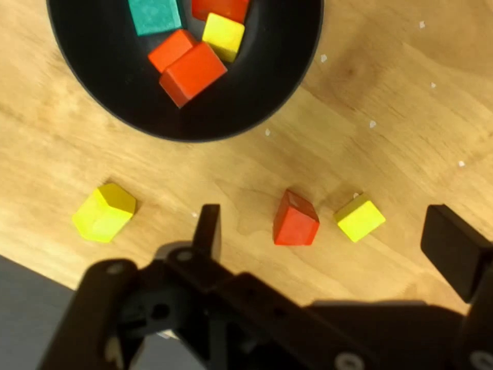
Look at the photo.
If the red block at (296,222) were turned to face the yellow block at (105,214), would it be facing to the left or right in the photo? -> Left.
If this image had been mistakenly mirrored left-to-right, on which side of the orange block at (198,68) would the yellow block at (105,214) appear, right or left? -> Right.
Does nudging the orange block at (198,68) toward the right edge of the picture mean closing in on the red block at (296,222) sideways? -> Yes.
